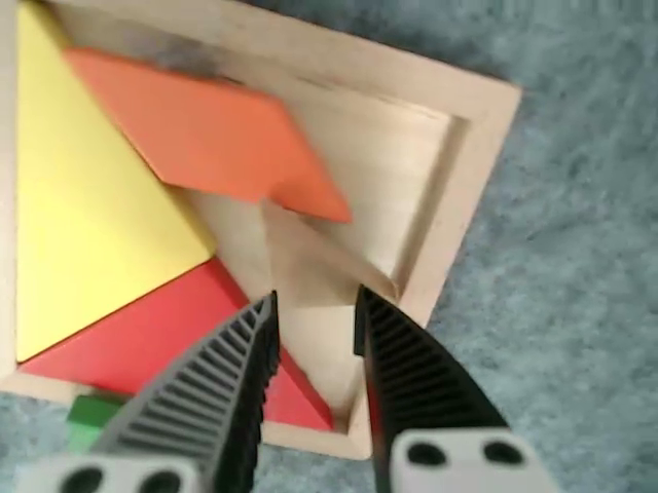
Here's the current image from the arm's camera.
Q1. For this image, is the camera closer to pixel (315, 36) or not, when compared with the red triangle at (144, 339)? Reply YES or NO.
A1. YES.

